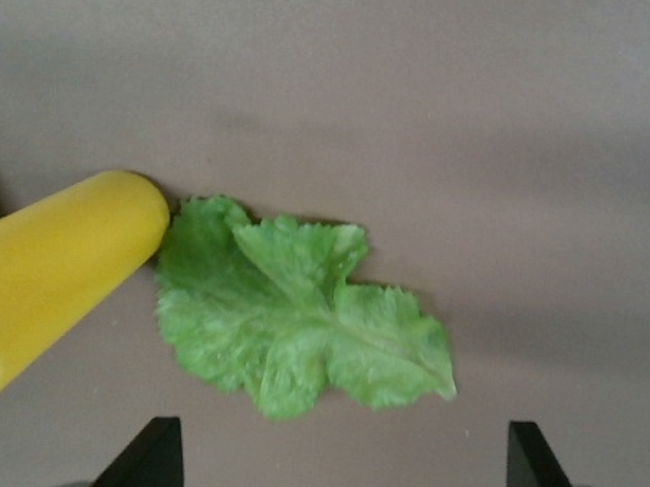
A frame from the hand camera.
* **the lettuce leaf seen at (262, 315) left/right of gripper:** Left
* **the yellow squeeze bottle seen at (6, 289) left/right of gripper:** Left
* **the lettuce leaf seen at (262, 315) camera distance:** 0.289 m
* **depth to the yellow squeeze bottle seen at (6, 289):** 0.168 m
